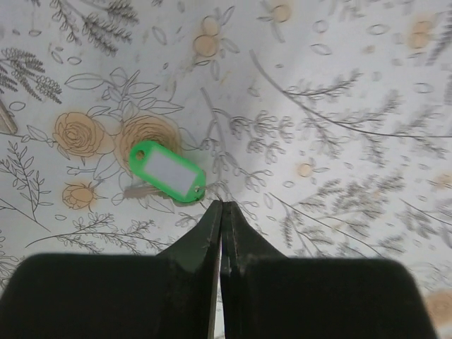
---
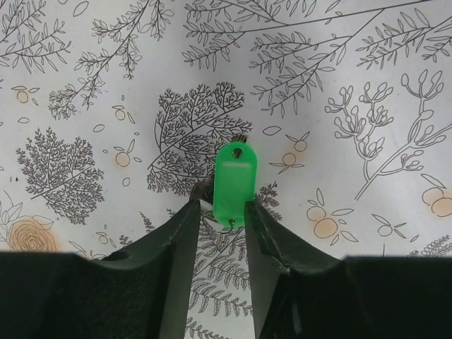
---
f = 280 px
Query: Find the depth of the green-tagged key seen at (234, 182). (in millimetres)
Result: 144 millimetres
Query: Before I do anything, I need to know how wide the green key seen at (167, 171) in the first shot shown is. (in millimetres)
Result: 23 millimetres
